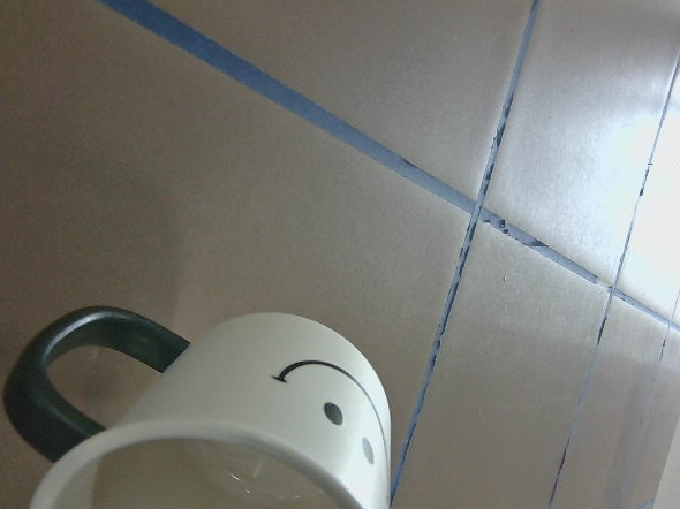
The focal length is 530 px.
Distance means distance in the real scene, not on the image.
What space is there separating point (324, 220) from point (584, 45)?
0.353 meters

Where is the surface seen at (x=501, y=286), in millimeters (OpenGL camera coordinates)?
(143, -28, -472)

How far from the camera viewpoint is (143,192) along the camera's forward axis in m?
0.225

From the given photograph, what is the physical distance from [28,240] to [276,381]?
12.0 cm

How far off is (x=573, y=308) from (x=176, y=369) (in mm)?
559

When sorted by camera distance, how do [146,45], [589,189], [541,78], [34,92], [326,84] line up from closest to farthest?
[34,92] < [146,45] < [326,84] < [541,78] < [589,189]

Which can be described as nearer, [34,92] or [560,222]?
[34,92]

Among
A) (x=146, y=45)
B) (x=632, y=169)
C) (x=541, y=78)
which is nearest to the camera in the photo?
(x=146, y=45)

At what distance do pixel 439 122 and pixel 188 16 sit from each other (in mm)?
189

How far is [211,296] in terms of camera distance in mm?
259

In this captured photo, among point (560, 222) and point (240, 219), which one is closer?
point (240, 219)

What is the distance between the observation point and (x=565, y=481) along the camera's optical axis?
713 mm

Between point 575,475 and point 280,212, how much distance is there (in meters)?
0.676

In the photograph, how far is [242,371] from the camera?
14.0 cm

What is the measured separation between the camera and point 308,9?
0.877 feet

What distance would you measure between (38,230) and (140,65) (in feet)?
0.248

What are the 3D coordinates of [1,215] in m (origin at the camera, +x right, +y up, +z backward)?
(-0.120, 0.014, -0.190)

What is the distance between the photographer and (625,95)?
593 millimetres

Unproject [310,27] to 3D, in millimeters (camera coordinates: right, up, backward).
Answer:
(-15, 114, -270)

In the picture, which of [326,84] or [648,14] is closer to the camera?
[326,84]

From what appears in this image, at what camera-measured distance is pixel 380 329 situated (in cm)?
36.0

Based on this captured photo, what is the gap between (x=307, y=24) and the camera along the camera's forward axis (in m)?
0.268

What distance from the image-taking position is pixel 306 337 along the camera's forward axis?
0.559ft
